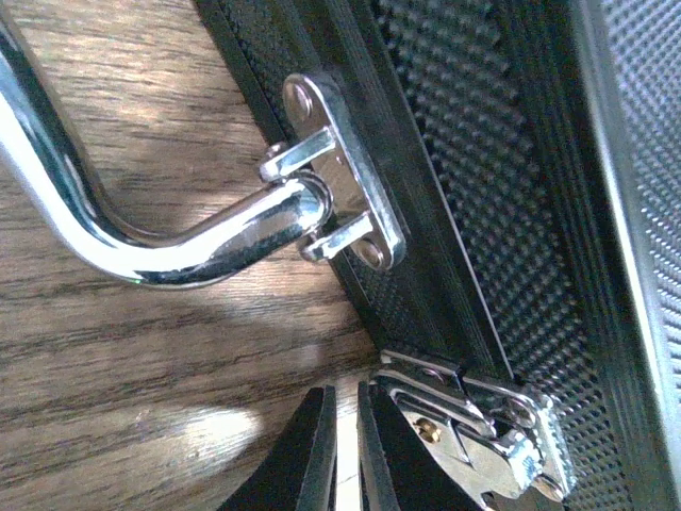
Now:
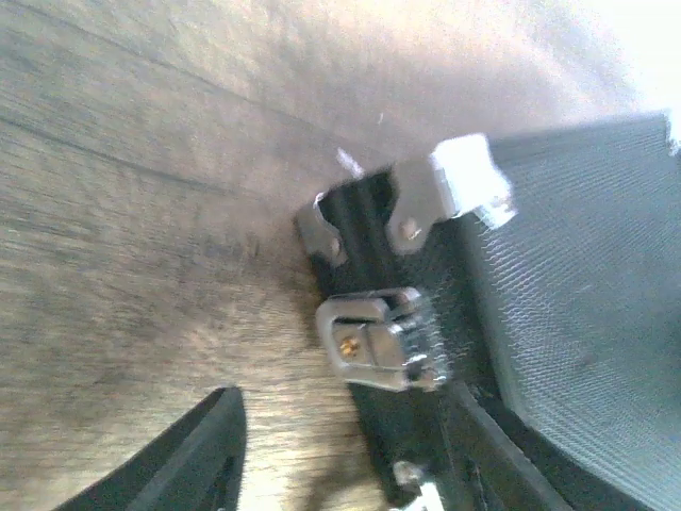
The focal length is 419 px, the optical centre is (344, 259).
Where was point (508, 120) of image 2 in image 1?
out of view
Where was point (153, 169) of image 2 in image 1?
out of view
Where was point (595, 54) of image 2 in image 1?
out of view
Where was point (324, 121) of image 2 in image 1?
out of view
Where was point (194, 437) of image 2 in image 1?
on the gripper
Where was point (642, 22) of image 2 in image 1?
out of view
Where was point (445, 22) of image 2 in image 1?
out of view
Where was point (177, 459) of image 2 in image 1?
on the gripper
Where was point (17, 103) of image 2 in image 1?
out of view
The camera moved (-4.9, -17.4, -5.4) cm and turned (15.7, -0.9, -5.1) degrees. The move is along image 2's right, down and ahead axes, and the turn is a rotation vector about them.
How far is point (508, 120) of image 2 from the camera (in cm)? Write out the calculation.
In image 1: out of view, so can't triangulate
Estimated depth ≈ 23.3 cm
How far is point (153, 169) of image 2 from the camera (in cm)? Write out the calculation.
In image 1: out of view, so can't triangulate
Estimated depth ≈ 11.4 cm
